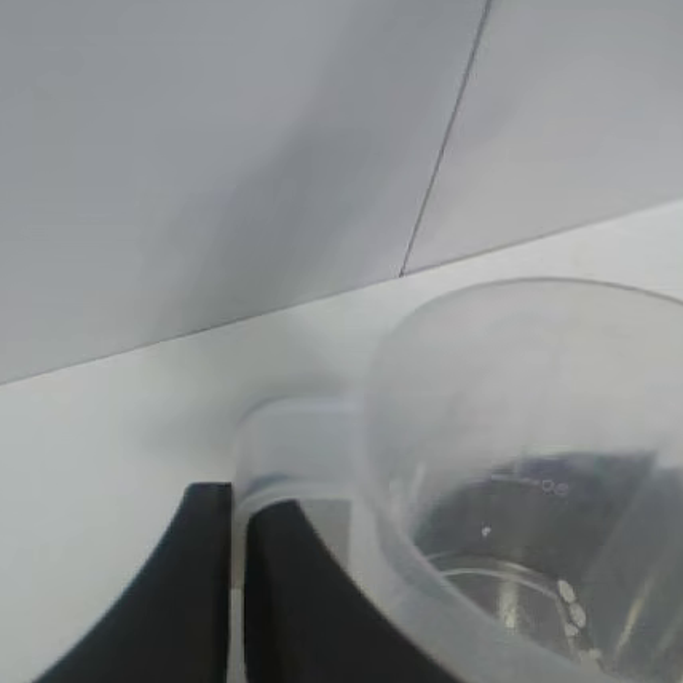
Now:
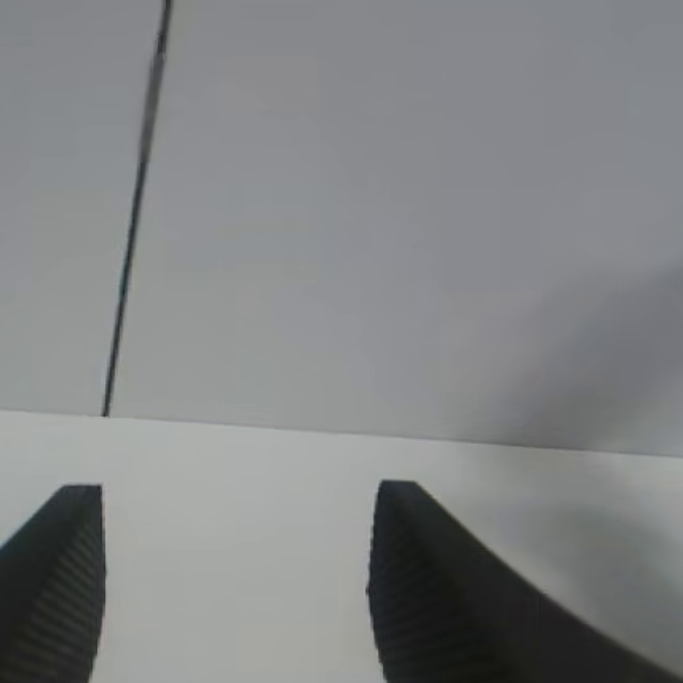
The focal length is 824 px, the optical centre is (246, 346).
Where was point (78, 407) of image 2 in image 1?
out of view
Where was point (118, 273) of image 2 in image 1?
out of view
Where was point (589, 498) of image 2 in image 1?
[275, 369]
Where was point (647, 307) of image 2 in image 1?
[277, 173]
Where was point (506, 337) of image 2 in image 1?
[144, 247]
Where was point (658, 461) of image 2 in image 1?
[347, 299]
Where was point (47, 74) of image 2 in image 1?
out of view
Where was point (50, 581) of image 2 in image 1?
on the gripper
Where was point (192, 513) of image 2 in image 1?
out of view
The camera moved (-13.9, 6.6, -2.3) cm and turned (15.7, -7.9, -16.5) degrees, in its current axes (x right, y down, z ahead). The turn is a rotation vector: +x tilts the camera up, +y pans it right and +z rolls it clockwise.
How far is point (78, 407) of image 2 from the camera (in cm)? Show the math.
In image 1: out of view, so can't triangulate
Depth by eye: about 44.5 cm
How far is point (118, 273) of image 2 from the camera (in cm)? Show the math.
In image 1: out of view, so can't triangulate
Depth by eye: about 40.1 cm
